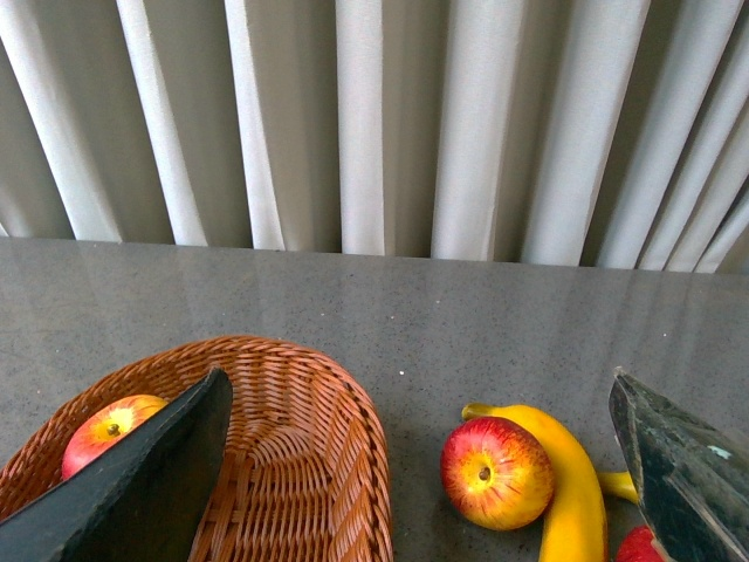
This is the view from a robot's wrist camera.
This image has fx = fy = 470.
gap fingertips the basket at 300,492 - 27.2 cm.
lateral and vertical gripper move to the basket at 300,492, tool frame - Left by 6.2 cm, down by 22.6 cm.
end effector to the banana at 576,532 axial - 10.0 cm.
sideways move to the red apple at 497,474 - Right by 7.1 cm.
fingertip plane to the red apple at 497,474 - 12.3 cm.
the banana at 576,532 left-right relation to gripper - Right.
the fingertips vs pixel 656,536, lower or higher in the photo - Higher.
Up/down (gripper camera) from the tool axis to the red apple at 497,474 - Down.
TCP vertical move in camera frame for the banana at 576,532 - Down.
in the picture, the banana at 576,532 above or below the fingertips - Below.
